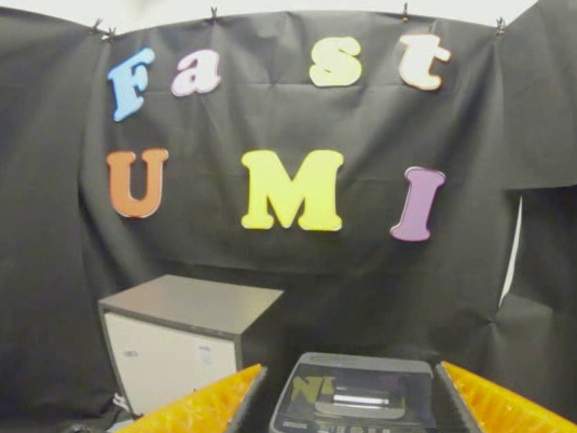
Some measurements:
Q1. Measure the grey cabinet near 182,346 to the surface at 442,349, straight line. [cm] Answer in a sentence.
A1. Taking depth into account, the grey cabinet near 182,346 and the surface at 442,349 are 94.7 cm apart.

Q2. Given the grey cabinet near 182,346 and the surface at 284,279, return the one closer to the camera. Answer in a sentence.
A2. Of the two, the grey cabinet near 182,346 and the surface at 284,279, the one nearest the camera is the grey cabinet near 182,346.

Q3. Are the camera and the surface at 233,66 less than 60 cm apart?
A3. No

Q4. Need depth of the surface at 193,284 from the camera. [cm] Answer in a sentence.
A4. From the lens, the surface at 193,284 is about 89.4 cm away.

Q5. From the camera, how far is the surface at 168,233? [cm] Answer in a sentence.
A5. The camera sees the surface at 168,233 at a depth of 134.0 cm.

